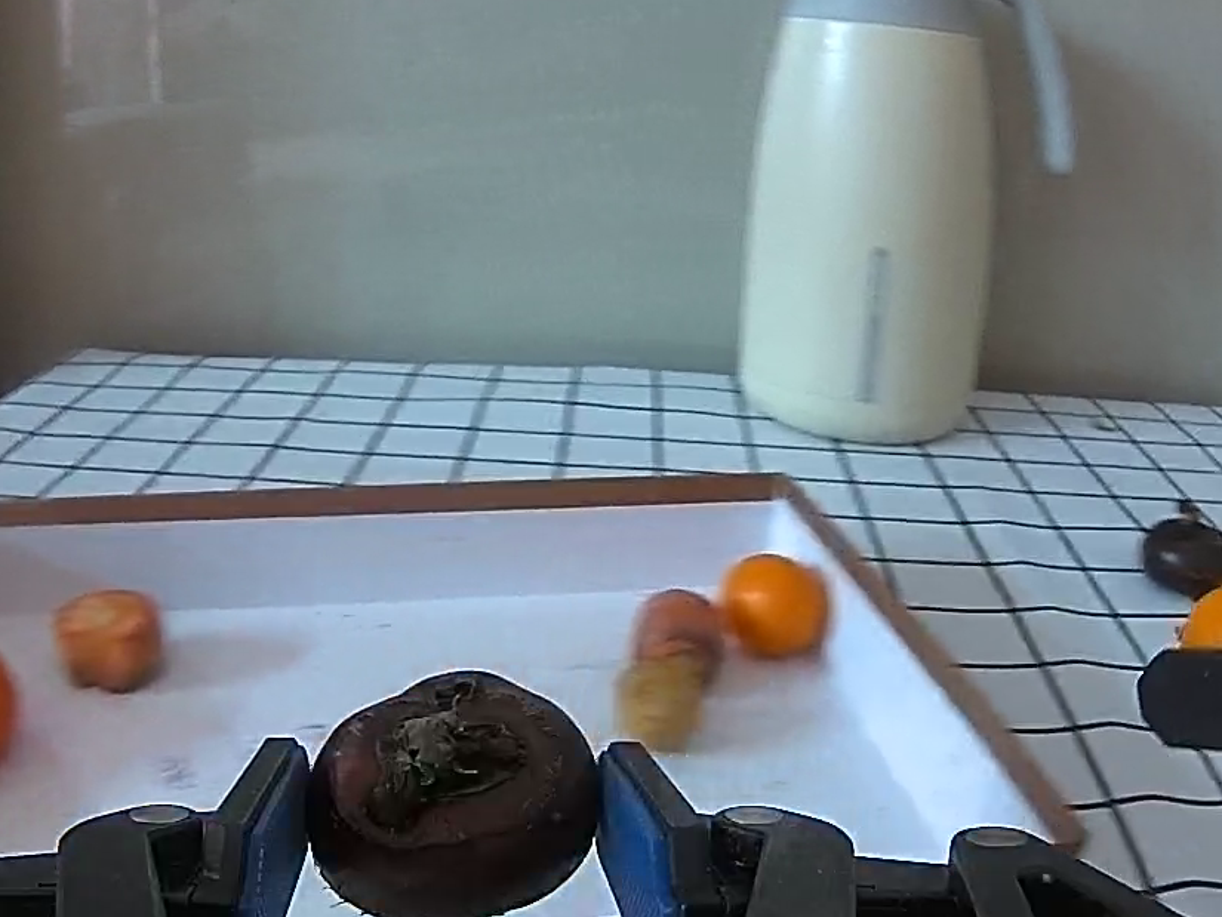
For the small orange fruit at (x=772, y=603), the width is four centimetres.
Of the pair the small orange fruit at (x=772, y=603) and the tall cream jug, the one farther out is the tall cream jug.
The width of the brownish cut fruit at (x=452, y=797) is four centimetres.
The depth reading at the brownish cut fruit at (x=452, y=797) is thirteen centimetres.
